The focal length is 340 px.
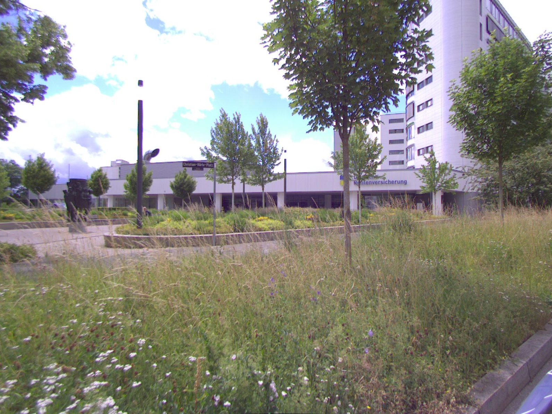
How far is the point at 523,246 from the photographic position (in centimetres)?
683

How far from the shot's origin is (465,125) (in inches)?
474

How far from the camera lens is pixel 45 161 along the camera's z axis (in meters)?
31.9

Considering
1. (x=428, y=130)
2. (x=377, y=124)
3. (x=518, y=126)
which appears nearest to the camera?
(x=377, y=124)

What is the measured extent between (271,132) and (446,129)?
1305 inches

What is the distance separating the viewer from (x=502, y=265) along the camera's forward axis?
605cm

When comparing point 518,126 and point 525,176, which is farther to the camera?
point 525,176

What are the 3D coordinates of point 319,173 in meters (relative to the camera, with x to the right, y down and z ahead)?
(5.65, -4.23, 44.06)

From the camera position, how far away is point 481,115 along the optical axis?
11.4m

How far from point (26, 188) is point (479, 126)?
35332 mm

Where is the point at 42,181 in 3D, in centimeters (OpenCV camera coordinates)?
(-2093, -218, 3122)

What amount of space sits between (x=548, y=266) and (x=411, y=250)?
2305 mm

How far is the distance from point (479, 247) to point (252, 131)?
1806 centimetres

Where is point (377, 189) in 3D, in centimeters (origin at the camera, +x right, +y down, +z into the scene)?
(1318, -215, 4404)

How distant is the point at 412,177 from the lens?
4033cm

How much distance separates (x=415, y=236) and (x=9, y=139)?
42.3 ft

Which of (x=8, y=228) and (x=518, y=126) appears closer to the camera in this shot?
(x=518, y=126)

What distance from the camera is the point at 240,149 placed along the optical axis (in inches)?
754

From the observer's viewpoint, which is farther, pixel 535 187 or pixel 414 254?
pixel 535 187

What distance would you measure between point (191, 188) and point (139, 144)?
96.5ft

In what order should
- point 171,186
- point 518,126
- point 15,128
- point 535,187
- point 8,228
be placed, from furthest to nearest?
point 171,186, point 8,228, point 535,187, point 15,128, point 518,126

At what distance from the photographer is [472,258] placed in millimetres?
6104

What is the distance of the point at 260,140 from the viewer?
22.5 metres
